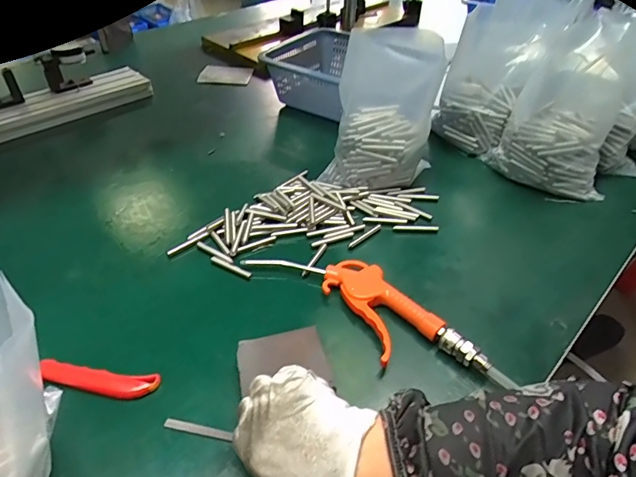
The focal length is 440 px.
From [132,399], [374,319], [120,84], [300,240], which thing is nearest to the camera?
[132,399]

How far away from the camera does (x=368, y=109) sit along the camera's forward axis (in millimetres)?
633

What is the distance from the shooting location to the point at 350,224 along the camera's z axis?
0.58m

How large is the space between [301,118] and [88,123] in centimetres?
42.6

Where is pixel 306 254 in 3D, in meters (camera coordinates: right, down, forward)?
(-0.015, 0.020, 0.554)

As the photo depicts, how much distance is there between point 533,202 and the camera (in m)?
0.68

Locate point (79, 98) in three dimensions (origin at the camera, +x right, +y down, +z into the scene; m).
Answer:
(-0.458, -0.268, 0.836)

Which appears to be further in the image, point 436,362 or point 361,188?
point 361,188

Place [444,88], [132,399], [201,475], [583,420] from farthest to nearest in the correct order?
[444,88] > [132,399] > [201,475] > [583,420]

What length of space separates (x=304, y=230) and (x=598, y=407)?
1.212ft

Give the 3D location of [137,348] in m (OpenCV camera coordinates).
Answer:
(-0.214, 0.130, 0.515)

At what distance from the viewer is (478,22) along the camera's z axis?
762 mm

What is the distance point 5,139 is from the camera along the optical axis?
751 mm

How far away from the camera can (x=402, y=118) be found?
2.035 ft

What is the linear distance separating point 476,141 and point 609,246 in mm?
258

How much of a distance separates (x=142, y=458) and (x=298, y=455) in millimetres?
157

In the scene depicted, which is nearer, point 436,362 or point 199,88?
point 436,362

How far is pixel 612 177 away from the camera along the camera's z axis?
69.8 centimetres

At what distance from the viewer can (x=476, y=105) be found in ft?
2.29

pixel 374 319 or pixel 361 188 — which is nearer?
pixel 374 319

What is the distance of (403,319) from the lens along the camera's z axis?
46.1cm

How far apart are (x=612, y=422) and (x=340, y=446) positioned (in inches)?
6.69

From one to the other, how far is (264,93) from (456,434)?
32.08 inches
